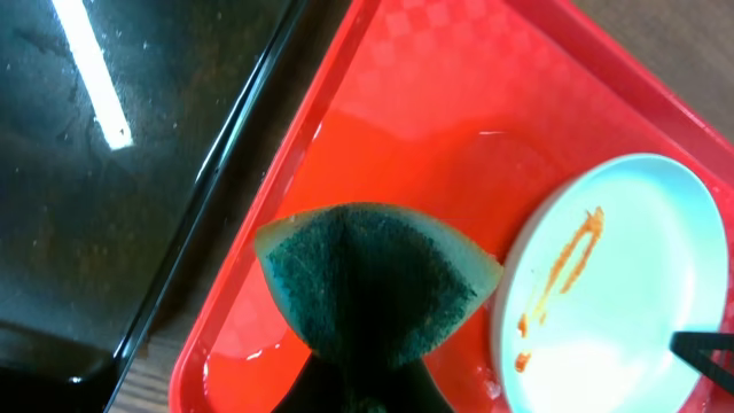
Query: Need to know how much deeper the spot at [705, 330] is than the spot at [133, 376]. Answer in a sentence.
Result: Relative to the camera, the spot at [705, 330] is deeper than the spot at [133, 376] by 100 mm.
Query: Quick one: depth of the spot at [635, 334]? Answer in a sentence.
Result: From the lens, the spot at [635, 334] is about 267 mm away.
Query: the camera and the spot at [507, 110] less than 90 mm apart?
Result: nope
